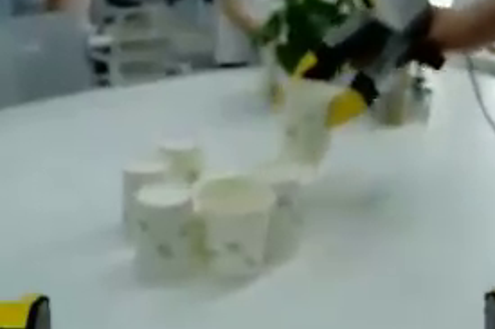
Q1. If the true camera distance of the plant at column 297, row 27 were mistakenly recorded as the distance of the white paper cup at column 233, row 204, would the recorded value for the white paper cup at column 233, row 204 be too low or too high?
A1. too high

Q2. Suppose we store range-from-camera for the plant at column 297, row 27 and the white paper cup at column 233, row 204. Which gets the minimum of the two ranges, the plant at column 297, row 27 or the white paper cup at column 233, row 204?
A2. the white paper cup

